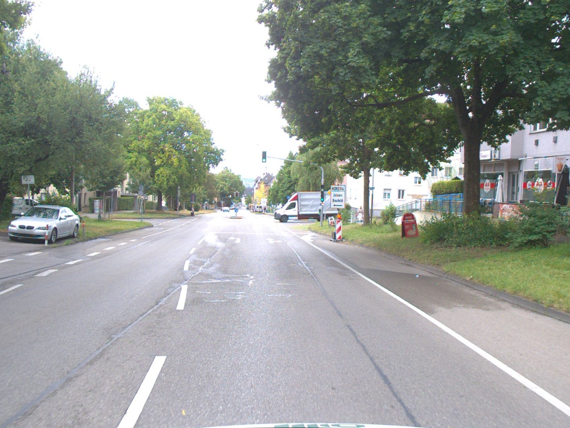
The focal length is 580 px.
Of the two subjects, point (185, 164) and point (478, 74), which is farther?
point (185, 164)

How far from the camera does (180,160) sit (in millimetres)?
75623

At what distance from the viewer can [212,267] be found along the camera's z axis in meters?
16.3

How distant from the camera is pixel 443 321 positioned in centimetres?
841

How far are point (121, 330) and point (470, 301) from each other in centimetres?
613

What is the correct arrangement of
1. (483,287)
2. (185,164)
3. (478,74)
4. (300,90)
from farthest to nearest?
(185,164) > (300,90) > (478,74) > (483,287)

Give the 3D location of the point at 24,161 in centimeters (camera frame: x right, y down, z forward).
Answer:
(-1279, -243, 2827)

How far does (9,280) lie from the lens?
13.1 m

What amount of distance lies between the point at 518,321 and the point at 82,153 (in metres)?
27.7

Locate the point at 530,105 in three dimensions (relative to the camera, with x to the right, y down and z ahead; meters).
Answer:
(6.74, -2.84, 15.73)

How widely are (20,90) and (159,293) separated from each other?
21.2 m

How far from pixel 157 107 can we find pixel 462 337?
68425mm

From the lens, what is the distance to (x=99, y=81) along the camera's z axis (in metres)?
30.8

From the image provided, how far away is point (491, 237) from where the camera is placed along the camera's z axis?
17409 millimetres

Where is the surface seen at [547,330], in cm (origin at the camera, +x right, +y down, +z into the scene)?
(357, 150, 781)

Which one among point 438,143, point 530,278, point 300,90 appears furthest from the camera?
point 438,143

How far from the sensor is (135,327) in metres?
7.74

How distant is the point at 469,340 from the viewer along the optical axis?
7122 mm

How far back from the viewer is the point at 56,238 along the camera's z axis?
25176 millimetres

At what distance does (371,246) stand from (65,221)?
1377 centimetres

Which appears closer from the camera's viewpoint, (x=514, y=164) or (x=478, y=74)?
(x=478, y=74)

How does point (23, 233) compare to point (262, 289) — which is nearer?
point (262, 289)

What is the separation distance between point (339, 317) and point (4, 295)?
6.31m
